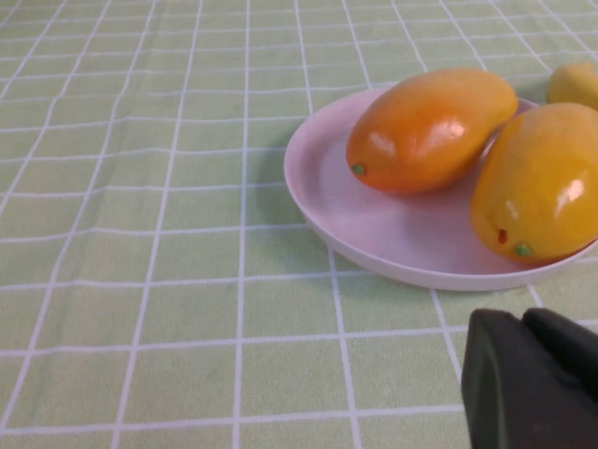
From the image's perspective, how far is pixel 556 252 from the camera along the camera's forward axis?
0.851 ft

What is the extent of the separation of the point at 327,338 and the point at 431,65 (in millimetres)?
287

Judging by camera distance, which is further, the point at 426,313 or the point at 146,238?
the point at 146,238

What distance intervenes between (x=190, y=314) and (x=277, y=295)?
0.044 m

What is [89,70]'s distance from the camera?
46.7cm

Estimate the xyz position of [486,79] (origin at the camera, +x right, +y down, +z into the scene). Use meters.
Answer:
(0.112, -0.090, 0.334)

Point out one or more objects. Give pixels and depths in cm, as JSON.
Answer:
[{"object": "banana", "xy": [574, 82], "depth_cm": 36.4}, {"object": "pink plate", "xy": [375, 238], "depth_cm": 30.7}]

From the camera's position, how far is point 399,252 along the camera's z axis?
29.9 centimetres

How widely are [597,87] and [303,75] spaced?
21.0cm

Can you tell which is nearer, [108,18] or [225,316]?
[225,316]

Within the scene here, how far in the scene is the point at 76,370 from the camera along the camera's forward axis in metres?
0.254

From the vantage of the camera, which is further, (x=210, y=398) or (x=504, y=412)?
(x=210, y=398)

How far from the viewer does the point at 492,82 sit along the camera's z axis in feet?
1.093

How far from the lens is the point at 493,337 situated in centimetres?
9.6

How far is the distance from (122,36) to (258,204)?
10.89 inches

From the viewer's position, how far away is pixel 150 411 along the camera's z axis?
9.35 inches

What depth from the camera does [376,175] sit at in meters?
0.302

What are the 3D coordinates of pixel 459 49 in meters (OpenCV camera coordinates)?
(0.138, -0.155, 0.482)
